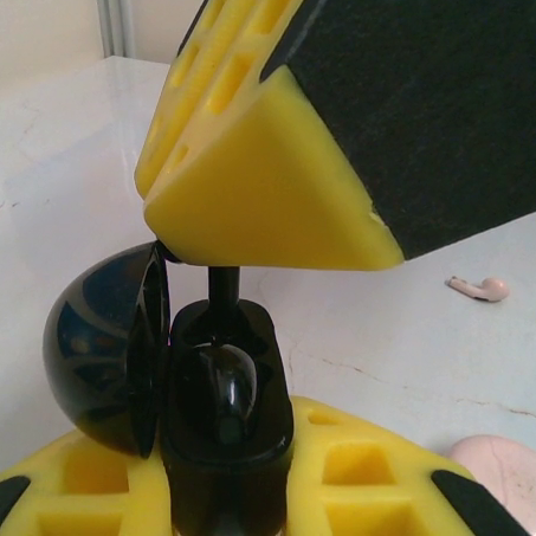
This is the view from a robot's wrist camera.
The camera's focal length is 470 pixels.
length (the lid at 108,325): 3cm
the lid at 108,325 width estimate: 2cm
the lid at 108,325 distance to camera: 7cm
